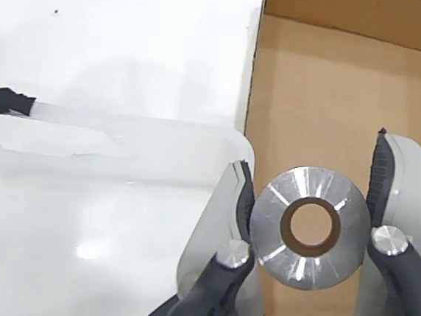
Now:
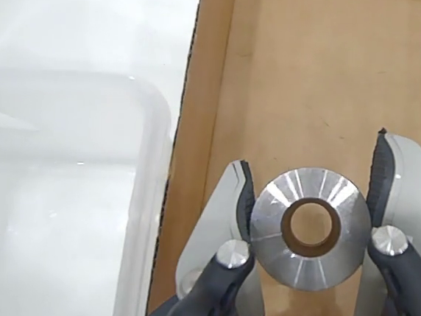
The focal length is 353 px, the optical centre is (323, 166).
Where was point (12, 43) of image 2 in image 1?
[74, 83]
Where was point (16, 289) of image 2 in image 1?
[81, 283]
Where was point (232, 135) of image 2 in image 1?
[255, 166]
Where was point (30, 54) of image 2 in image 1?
[90, 93]
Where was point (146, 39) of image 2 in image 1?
[187, 89]
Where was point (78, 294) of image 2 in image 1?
[134, 286]
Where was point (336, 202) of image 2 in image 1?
moved
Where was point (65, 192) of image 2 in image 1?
[123, 206]
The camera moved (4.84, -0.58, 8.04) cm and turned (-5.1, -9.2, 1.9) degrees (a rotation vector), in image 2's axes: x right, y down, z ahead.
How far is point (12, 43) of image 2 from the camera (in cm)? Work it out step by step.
Match in image 1: (74, 83)
Lens distortion: too large to triangulate
Estimated depth ≈ 22.7 cm
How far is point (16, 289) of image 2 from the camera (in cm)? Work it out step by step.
Match in image 1: (81, 283)
Lens distortion: too large to triangulate
Estimated depth ≈ 19.4 cm
